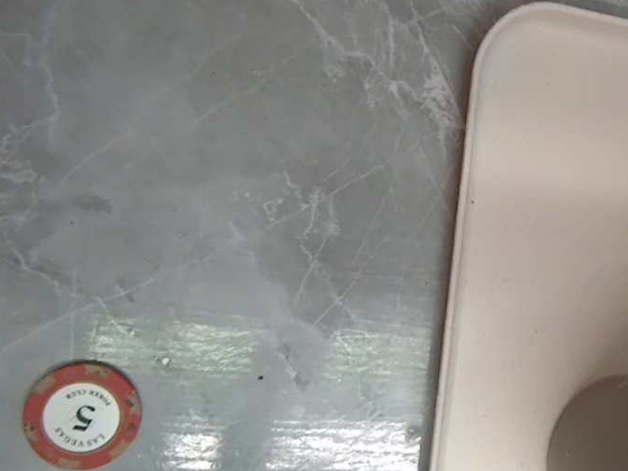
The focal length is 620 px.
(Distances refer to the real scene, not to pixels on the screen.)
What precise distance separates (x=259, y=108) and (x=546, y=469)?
20.1cm

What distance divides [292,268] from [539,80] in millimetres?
134

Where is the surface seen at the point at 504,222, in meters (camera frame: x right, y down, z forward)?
(0.086, -0.006, 0.276)

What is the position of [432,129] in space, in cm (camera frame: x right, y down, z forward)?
(5.3, -4.4, 27.7)

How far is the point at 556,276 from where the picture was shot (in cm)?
27.7

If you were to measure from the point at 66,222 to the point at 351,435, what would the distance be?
138 mm

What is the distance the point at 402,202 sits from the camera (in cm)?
28.0

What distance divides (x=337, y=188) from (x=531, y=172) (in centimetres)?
8.7

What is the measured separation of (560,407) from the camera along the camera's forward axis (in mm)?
282

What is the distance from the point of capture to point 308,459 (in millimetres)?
290

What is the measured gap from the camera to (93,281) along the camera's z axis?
28.7cm

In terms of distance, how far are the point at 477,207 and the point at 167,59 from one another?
13.6 centimetres

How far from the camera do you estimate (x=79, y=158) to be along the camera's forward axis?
0.930ft

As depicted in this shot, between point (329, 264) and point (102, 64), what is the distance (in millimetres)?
111

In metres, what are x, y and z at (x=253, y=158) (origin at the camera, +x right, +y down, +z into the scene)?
(-0.021, -0.030, 0.281)

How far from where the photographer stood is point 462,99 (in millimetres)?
276

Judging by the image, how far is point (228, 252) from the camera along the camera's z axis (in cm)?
28.4

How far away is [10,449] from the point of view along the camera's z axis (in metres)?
0.293
